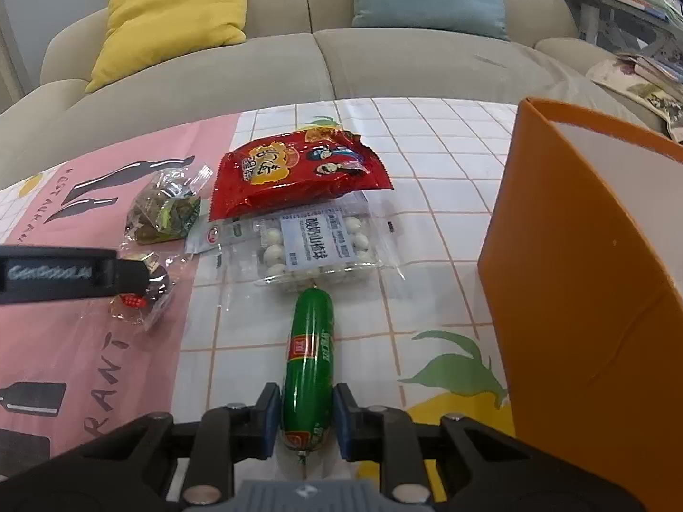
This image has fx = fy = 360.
The green sausage stick — how wide is it in reality?
19 mm

Give me the depth of the orange box.
(1) 59 mm
(2) 87 mm
(3) 40 mm
2

